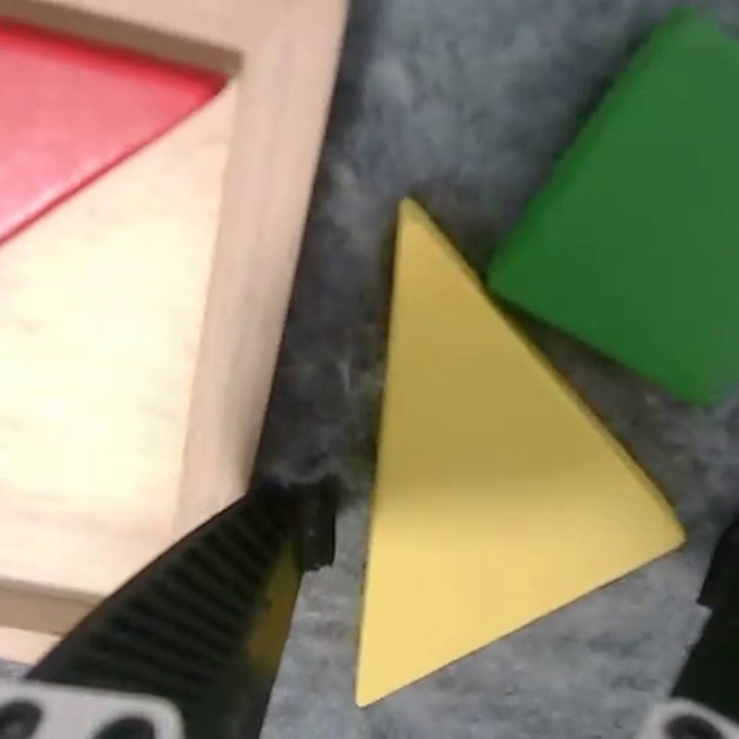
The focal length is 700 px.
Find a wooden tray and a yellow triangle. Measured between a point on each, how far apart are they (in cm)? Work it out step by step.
Wooden tray: pixel (63, 407), depth ≈ 11.0 cm
Yellow triangle: pixel (511, 507), depth ≈ 10.5 cm
Gap in the image plane ≈ 7.1 cm
Depth gap = 11.0 − 10.5 = 0.5 cm
Straight-line distance = √(gap in the image plane² + depth gap²) = √(7.1² + 0.5²) = 7.1 cm
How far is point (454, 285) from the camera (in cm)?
8.8
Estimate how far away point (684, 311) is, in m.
0.086
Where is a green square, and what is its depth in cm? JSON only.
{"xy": [682, 237], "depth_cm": 8.1}
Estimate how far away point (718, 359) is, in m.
0.089
